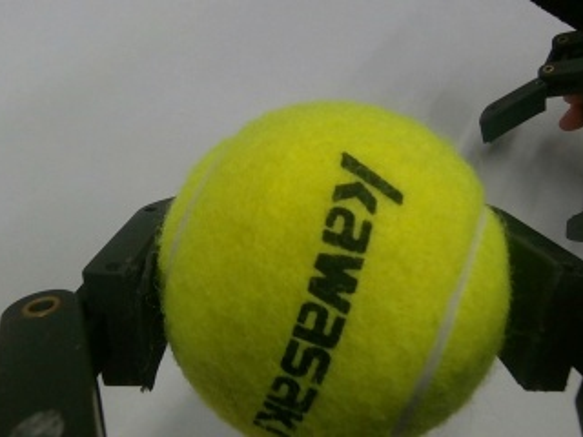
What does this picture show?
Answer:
A yellow-green tennis ball printed with black lettering is held between dark gripper jaws against a plain pale background.
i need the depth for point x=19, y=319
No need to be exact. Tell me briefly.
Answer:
Point x=19, y=319 sits 6 centimeters from the camera.
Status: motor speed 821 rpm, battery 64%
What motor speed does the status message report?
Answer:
821 rpm
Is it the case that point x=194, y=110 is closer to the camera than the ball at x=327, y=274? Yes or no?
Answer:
No.
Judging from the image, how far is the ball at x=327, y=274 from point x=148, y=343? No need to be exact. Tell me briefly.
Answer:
Between the ball at x=327, y=274 and point x=148, y=343, the distance is 5 centimeters.
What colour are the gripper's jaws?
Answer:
Black or dark grey
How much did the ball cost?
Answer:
The photo can't tell us what the ball cost.
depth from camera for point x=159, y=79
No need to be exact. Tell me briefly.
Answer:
Point x=159, y=79 has a depth from the camera of 23 centimeters.
